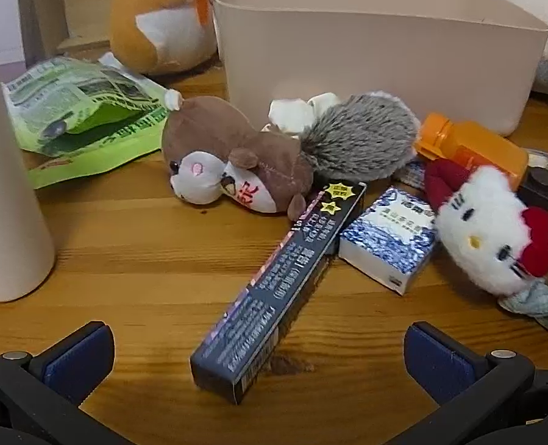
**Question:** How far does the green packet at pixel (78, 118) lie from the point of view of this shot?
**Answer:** 13.5 in

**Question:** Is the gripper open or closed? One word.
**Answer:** Open

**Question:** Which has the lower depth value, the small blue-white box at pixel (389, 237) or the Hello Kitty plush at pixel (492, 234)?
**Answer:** The Hello Kitty plush

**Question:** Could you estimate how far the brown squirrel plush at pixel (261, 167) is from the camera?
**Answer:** 10.9 in

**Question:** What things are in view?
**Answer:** A green packet, a brown plush animal, a long dark box, a small blue and white box, an orange bottle, a white and red plush toy and a large beige bin are on a wooden surface.

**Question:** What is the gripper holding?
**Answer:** Nothing

